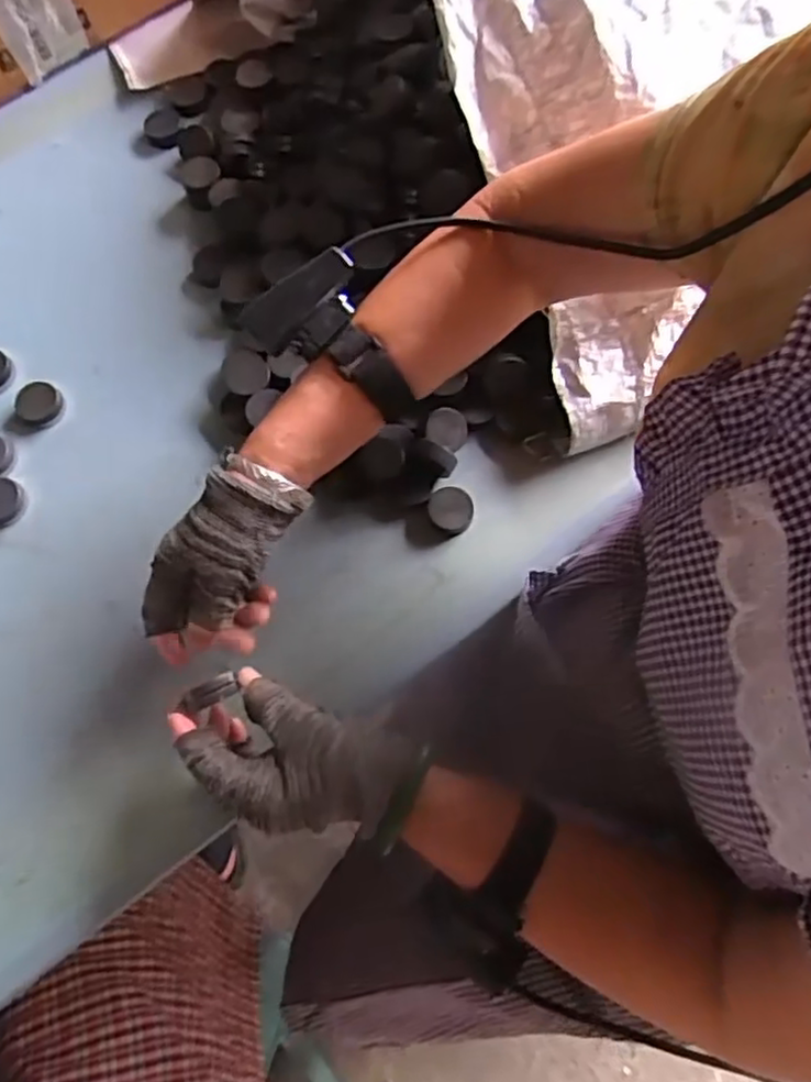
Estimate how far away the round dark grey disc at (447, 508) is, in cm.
52.6
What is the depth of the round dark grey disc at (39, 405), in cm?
56.1
